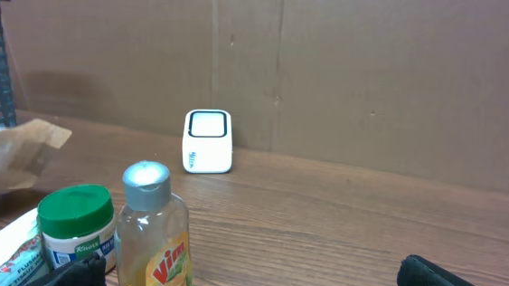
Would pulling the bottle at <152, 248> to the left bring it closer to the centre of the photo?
No.

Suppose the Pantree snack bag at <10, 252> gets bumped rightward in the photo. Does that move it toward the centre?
Yes.

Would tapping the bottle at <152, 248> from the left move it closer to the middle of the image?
Yes.

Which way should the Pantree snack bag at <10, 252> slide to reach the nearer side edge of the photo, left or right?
Left.

